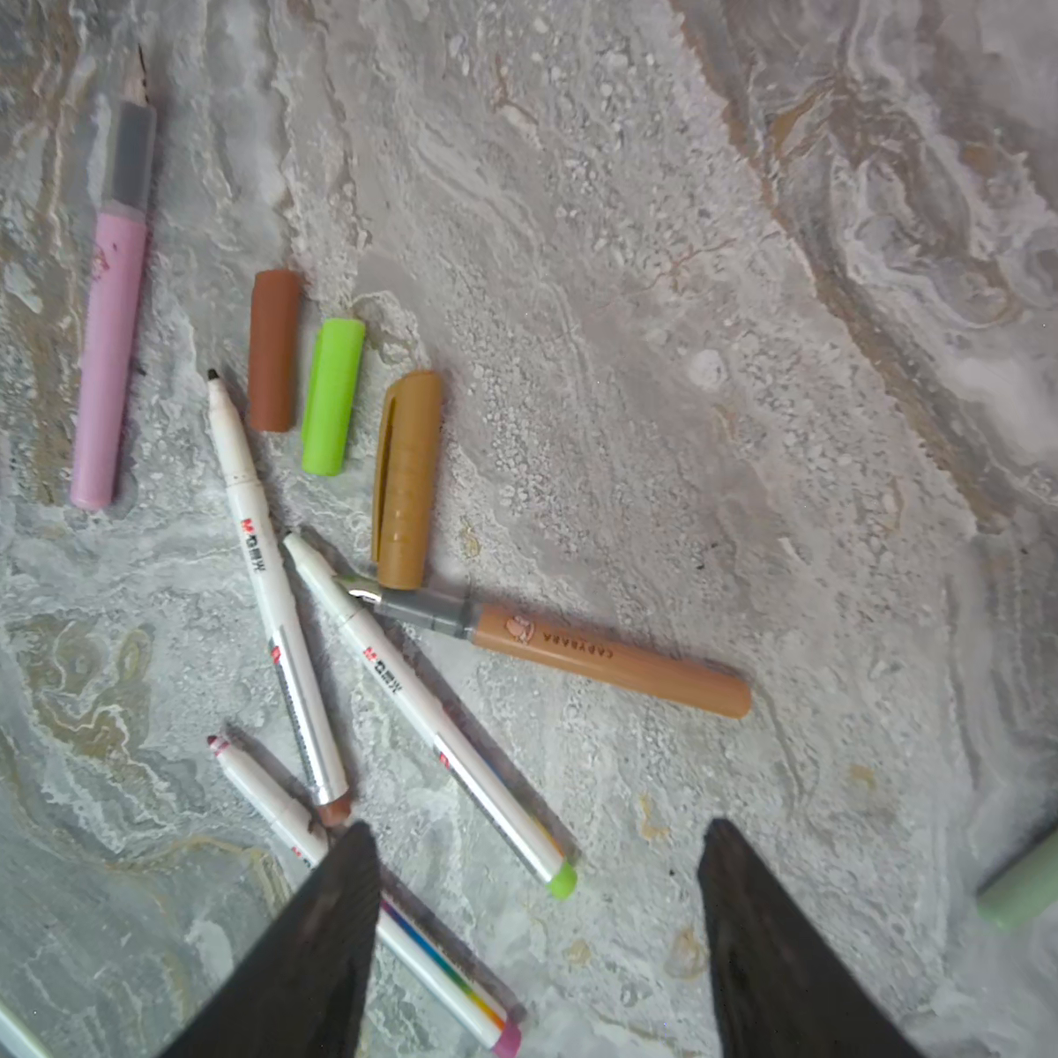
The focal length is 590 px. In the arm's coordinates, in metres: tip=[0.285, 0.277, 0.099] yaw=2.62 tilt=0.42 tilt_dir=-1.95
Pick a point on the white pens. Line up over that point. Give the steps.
White pens: at (280, 596)
Going straight down, the gripper lands at: (552, 682)
Offset right in the image ≈ -0.080 m
Offset up in the image ≈ 0.025 m
Image right, in the arm's axes = (cos(yaw), sin(yaw)) = (cos(2.62), sin(2.62)) = (-0.867, 0.498)
Image up, in the arm's axes = (-sin(yaw), cos(yaw)) = (-0.498, -0.867)
Move = offset right · image right + offset up · image up = -0.080 · (-0.867, 0.498) + 0.025 · (-0.498, -0.867) = (0.057, -0.062) m
New position = tip + move = (0.285, 0.277) + (0.057, -0.062) = (0.342, 0.215) m
Length of the move = √(0.057² + (-0.062)²) = 0.084 m
Lined up before moving (within 0.02 m)? 0.084 ≥ 0.02, so no
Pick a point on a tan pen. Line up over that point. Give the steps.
Tan pen: at (599, 660)
Going straight down, the gripper lands at: (552, 682)
Offset right in the image ≈ 0.014 m
Offset up in the image ≈ 0.010 m
Image right, in the arm's axes = (cos(yaw), sin(yaw)) = (cos(2.62), sin(2.62)) = (-0.867, 0.498)
Image up, in the arm's axes = (-sin(yaw), cos(yaw)) = (-0.498, -0.867)
Move = offset right · image right + offset up · image up = 0.014 · (-0.867, 0.498) + 0.010 · (-0.498, -0.867) = (-0.017, -0.002) m
New position = tip + move = (0.285, 0.277) + (-0.017, -0.002) = (0.268, 0.275) m
Length of the move = √((-0.017)² + (-0.002)²) = 0.017 m
Lined up before moving (within 0.02 m)? 0.017 < 0.02, so yes
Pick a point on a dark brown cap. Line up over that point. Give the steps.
Dark brown cap: at (272, 352)
Going straight down, the gripper lands at: (552, 682)
Offset right in the image ≈ -0.079 m
Offset up in the image ≈ 0.091 m
Image right, in the arm's axes = (cos(yaw), sin(yaw)) = (cos(2.62), sin(2.62)) = (-0.867, 0.498)
Image up, in the arm's axes = (-sin(yaw), cos(yaw)) = (-0.498, -0.867)
Move = offset right · image right + offset up · image up = -0.079 · (-0.867, 0.498) + 0.091 · (-0.498, -0.867) = (0.023, -0.118) m
New position = tip + move = (0.285, 0.277) + (0.023, -0.118) = (0.308, 0.159) m
Length of the move = √(0.023² + (-0.118)²) = 0.120 m
Lined up before moving (within 0.02 m)? 0.120 ≥ 0.02, so no
